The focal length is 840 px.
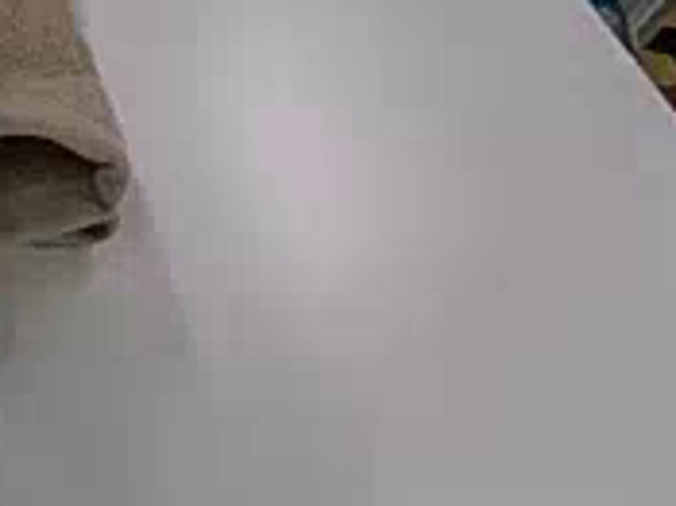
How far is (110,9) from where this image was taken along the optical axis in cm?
32.6

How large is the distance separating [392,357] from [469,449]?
38 mm

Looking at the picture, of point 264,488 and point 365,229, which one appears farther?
point 365,229

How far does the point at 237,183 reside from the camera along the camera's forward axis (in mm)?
302

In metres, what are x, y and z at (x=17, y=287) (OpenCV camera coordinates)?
(-0.094, 0.010, 0.240)

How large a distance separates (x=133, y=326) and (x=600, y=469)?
0.165m

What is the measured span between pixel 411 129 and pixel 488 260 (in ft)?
0.223

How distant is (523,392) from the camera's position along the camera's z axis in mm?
302

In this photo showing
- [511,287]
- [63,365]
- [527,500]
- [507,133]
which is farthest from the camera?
[507,133]

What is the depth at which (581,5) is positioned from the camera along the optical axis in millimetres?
486

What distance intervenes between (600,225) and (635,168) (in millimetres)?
55

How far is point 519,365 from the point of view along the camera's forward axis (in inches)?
12.15

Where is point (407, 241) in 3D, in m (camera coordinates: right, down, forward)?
(0.026, -0.005, 0.320)

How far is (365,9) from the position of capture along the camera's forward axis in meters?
0.398

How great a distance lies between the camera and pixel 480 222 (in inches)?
13.57

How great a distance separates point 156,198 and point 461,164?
0.140m

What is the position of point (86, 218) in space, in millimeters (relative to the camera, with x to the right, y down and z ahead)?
(-75, -10, 245)

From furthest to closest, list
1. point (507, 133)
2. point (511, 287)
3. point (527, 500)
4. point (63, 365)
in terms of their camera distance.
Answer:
point (507, 133), point (511, 287), point (527, 500), point (63, 365)

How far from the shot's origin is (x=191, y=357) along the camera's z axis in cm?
25.3

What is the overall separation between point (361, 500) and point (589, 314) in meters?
0.137

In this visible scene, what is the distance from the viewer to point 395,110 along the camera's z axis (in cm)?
36.4
